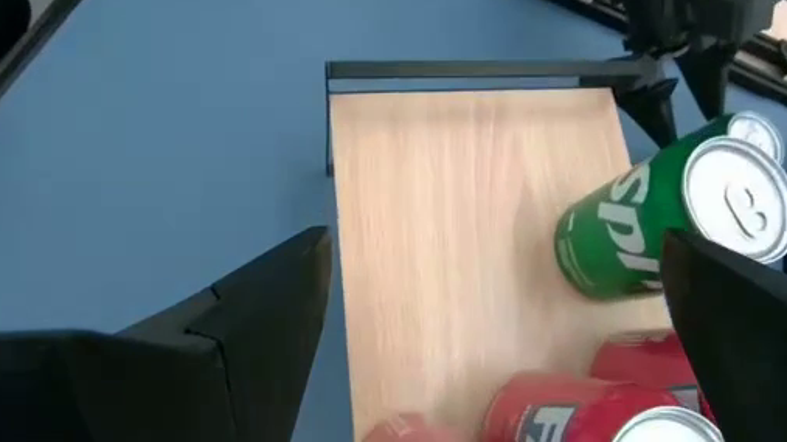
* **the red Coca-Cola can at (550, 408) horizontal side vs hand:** right
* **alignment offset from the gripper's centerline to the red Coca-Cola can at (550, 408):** right: 0.027 m, then down: 0.102 m
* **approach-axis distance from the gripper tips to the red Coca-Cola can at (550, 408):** 0.053 m
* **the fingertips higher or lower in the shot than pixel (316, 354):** higher
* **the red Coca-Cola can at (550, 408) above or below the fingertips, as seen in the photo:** below
